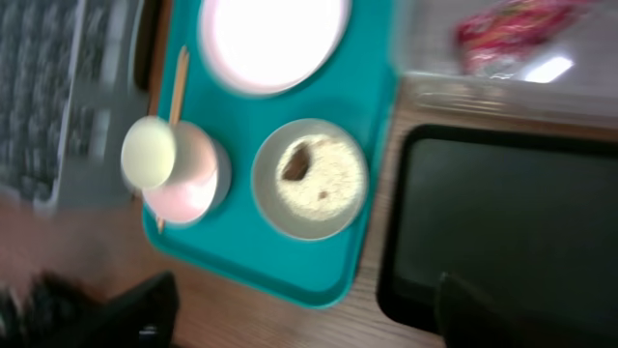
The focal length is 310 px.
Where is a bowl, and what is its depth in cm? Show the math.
Pixel: (303, 228)
Opposite edges: (309, 119), (309, 240)
Size in the image = 240 - 119 = 121 px
True size ≈ 12.8 cm
Depth = focal length × true size / size in the image = 310 × 12.8 / 121 = 32.8 cm
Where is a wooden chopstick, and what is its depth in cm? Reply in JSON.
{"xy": [183, 56], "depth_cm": 41.8}
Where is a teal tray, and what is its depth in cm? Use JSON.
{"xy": [303, 271], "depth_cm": 36.5}
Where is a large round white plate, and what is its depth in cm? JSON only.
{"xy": [268, 40], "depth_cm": 37.1}
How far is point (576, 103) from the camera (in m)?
0.267
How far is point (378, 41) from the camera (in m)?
0.329
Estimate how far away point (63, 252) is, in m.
0.529
